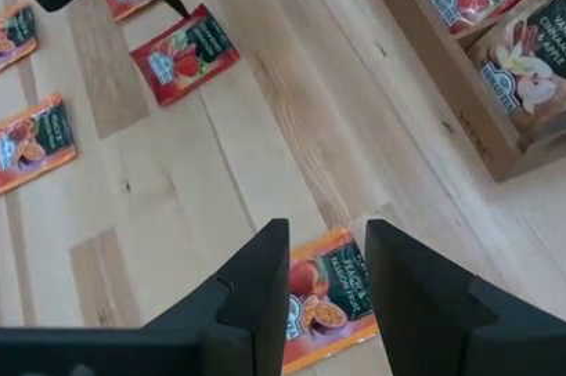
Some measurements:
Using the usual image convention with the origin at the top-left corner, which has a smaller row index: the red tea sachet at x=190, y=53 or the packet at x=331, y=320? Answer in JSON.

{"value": "the red tea sachet"}

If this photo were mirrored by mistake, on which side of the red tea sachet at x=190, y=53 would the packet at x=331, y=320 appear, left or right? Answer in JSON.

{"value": "left"}

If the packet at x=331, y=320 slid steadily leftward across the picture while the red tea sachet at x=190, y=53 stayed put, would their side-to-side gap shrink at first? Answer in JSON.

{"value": "yes"}

